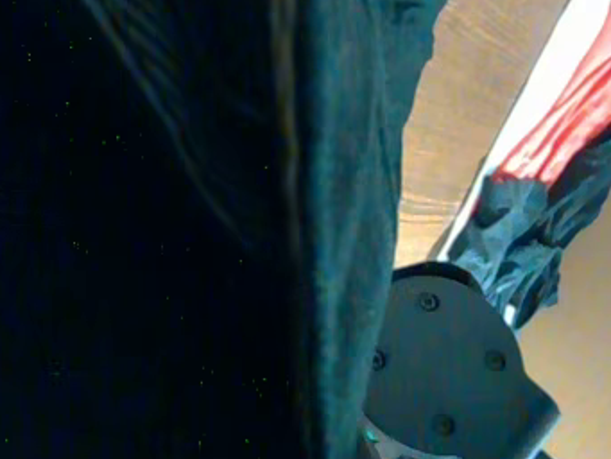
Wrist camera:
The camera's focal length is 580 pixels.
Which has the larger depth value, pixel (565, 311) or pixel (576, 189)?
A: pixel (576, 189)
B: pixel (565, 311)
B: pixel (565, 311)
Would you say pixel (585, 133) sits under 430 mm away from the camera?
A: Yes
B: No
B: No
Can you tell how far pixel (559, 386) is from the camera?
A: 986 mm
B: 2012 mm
A: 986 mm
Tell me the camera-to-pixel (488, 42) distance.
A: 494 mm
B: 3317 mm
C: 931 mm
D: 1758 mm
A: 494 mm
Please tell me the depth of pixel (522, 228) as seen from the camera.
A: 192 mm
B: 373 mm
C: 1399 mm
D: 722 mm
D: 722 mm
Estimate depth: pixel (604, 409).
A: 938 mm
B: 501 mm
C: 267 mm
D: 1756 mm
A: 938 mm
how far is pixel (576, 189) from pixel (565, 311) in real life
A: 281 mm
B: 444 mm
A: 281 mm
